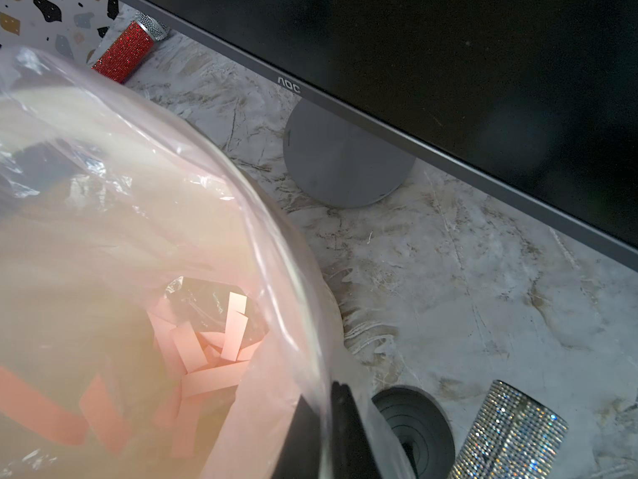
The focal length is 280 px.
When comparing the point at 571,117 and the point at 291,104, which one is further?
the point at 291,104

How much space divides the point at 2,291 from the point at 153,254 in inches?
3.48

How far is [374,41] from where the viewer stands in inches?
6.20

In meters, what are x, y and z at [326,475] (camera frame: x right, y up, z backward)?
(0.002, -0.054, -0.069)

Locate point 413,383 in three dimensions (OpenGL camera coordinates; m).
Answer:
(0.117, -0.165, -0.344)

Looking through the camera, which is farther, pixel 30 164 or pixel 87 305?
pixel 87 305

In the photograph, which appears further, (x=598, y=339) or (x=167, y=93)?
(x=167, y=93)

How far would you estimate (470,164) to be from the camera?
18.0 cm

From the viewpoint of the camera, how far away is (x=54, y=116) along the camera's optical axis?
133mm

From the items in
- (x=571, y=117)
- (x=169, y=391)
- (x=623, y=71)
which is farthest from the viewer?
(x=169, y=391)

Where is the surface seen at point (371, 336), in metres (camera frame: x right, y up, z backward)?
(0.068, -0.118, -0.363)

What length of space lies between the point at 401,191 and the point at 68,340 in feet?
1.238

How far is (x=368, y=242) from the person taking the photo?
1.266 feet

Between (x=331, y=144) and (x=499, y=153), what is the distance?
0.915 ft

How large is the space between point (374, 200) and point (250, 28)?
239 millimetres

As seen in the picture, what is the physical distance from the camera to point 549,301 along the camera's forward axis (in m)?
0.333

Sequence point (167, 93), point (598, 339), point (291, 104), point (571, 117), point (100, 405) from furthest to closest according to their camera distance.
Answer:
point (167, 93)
point (291, 104)
point (598, 339)
point (100, 405)
point (571, 117)

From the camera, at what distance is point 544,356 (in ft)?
1.061

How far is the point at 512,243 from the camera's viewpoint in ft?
1.158

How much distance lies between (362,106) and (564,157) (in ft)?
0.400

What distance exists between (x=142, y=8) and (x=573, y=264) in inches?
21.05

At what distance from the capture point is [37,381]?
21.0 cm

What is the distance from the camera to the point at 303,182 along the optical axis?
16.19 inches
